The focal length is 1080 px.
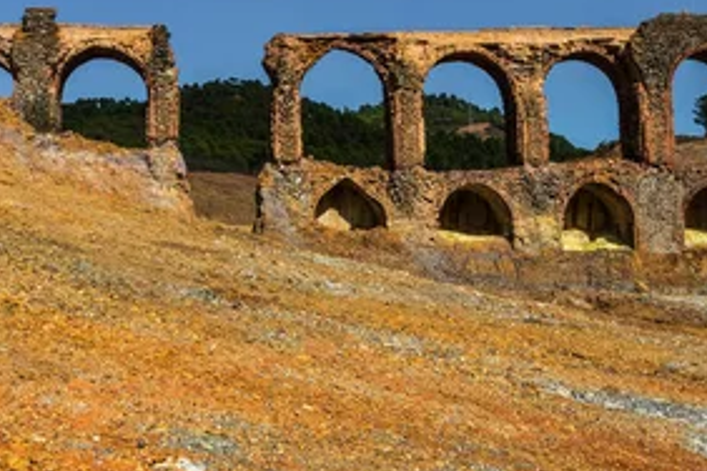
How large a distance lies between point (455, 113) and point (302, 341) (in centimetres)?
6802

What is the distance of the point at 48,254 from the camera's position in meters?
13.3

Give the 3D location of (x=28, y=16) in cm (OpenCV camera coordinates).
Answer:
(-837, -564, 2721)

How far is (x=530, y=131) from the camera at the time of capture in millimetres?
29494

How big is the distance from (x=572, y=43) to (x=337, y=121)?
3908cm

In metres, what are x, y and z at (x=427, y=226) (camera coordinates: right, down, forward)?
(1.91, -0.25, 28.37)

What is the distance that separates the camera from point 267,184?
27.7 meters

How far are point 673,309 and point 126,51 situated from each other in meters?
15.2

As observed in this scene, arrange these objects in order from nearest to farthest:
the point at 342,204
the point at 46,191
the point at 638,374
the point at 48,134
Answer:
the point at 638,374
the point at 46,191
the point at 48,134
the point at 342,204

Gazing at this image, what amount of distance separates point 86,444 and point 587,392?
6.57 meters

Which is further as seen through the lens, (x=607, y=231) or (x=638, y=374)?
(x=607, y=231)

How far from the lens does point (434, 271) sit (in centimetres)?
2668

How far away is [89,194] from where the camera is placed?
21798 millimetres

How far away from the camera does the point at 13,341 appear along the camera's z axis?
946cm

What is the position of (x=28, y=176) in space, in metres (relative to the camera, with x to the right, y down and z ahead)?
(-6.45, -1.17, 21.23)

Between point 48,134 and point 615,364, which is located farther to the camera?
point 48,134

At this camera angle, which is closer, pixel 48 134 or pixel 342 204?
pixel 48 134

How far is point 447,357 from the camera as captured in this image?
12.7 m

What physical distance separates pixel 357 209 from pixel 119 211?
10806 mm

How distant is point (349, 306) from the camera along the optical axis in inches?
580

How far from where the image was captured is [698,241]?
30.0m

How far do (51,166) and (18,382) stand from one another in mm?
14965

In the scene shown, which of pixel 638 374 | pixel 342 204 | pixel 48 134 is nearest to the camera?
pixel 638 374
